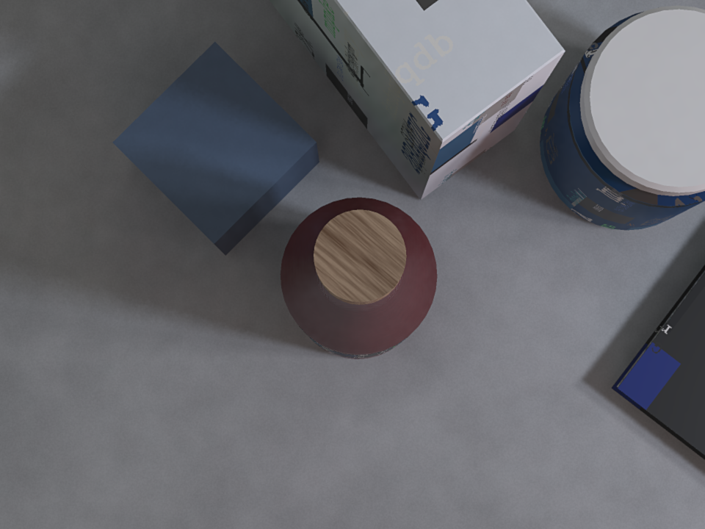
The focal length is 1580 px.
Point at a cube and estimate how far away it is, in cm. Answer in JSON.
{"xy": [219, 148], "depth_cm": 68.3}
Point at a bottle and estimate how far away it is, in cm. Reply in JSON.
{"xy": [358, 277], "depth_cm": 51.0}
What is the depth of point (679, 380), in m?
0.720
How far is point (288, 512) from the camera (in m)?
0.733
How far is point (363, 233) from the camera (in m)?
0.511
